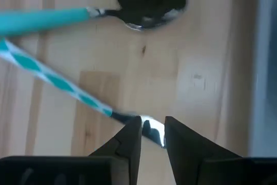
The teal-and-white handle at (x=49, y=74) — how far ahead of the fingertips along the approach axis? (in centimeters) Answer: 4.7
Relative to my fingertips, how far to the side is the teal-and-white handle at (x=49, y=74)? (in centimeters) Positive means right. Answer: -8.9
